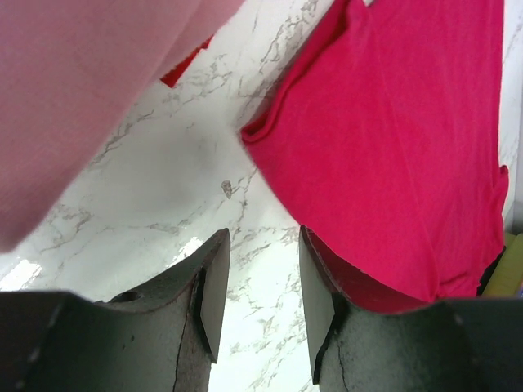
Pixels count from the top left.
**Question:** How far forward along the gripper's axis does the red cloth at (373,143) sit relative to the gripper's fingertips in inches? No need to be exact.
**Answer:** 4 inches.

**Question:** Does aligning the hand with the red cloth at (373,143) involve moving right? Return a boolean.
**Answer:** True

